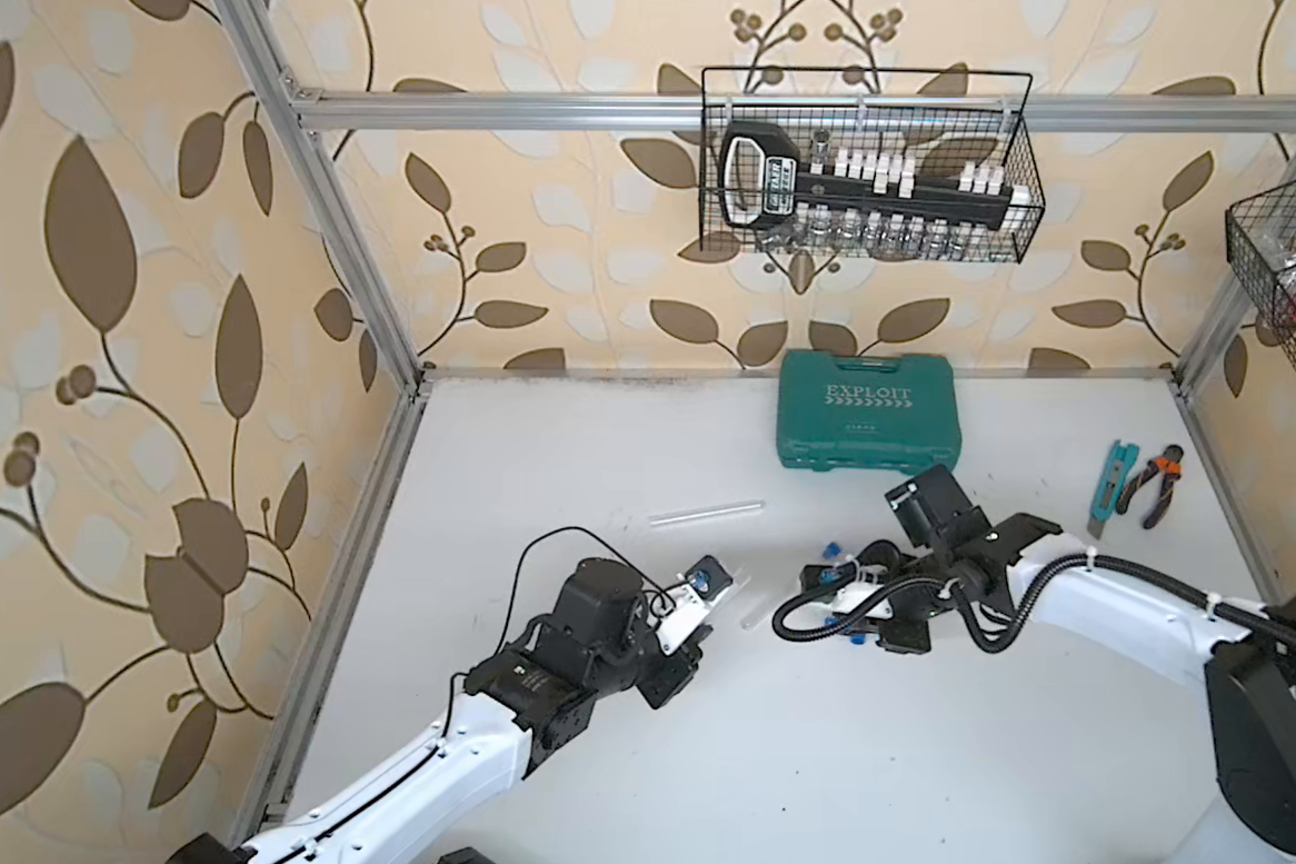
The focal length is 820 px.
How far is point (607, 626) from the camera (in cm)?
65.2
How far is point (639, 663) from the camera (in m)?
0.714
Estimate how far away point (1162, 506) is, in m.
1.060
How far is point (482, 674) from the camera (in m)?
0.603
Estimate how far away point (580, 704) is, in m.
0.617
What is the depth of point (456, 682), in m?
0.589
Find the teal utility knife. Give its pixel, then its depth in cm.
(1122, 458), 111.7 cm
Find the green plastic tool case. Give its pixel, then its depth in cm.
(914, 426), 111.0 cm
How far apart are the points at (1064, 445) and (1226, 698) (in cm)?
70.0
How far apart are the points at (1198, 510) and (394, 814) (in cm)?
100.9
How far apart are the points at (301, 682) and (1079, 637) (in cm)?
87.6
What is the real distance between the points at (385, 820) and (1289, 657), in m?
0.566
